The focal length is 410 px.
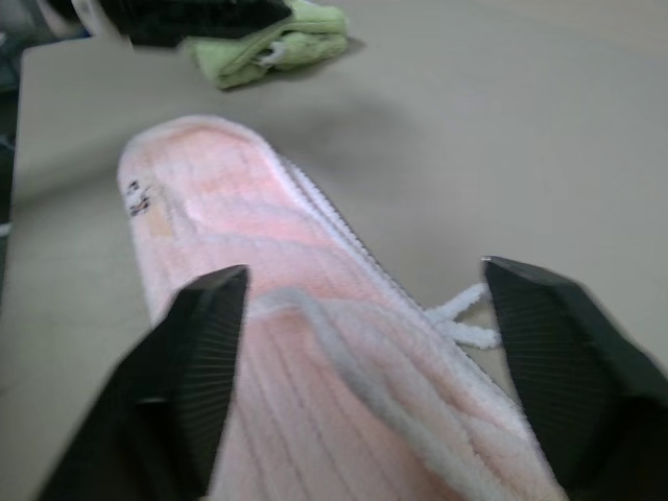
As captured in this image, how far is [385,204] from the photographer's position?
265 millimetres

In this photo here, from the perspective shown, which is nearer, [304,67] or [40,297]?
[40,297]

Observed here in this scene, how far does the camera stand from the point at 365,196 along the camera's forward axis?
0.27 meters

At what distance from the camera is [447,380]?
0.17m

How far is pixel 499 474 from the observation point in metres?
0.14

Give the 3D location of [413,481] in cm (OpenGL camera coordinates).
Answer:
(3.0, -8.2, -14.2)

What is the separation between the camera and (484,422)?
157 millimetres

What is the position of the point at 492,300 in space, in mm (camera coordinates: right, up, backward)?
(41, -12, -101)

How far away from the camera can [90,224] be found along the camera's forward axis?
0.905ft

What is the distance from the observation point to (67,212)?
28.9 cm

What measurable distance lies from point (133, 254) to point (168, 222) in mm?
29

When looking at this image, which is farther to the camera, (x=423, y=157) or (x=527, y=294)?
(x=423, y=157)

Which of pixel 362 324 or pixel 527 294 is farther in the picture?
pixel 362 324

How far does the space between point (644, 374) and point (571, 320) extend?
0.040 ft

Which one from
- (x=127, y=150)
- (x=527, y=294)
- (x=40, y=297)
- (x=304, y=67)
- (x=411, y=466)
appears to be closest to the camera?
(x=527, y=294)

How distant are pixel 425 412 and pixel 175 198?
20.0cm

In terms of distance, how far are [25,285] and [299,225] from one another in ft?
0.55

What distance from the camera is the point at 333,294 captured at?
0.20 meters

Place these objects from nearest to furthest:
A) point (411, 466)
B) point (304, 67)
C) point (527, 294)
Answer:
point (527, 294) < point (411, 466) < point (304, 67)

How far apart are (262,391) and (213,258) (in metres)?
0.09

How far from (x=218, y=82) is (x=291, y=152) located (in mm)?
150

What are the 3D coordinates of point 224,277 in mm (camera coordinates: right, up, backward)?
(-24, -6, -95)

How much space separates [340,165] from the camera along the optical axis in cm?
30.2
